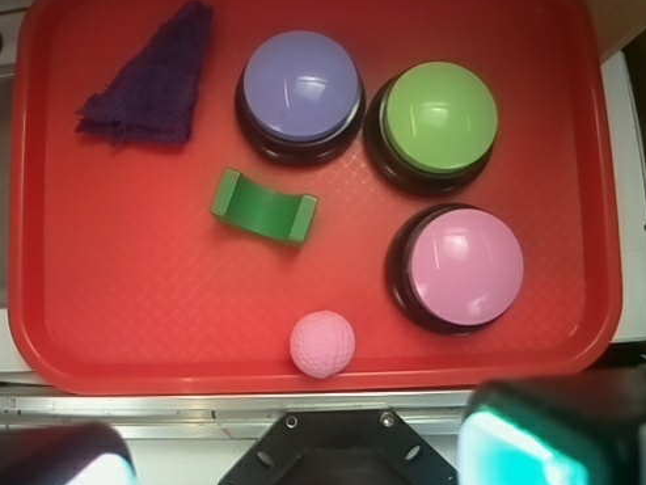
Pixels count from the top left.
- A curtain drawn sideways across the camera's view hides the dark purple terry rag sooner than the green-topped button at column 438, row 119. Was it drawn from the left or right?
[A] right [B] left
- [B] left
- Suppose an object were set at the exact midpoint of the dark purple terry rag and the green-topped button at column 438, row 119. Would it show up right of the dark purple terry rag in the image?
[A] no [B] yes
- [B] yes
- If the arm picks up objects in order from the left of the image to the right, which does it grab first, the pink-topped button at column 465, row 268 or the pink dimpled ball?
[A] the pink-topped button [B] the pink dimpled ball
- [B] the pink dimpled ball
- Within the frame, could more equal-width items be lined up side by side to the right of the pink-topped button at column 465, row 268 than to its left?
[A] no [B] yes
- [A] no
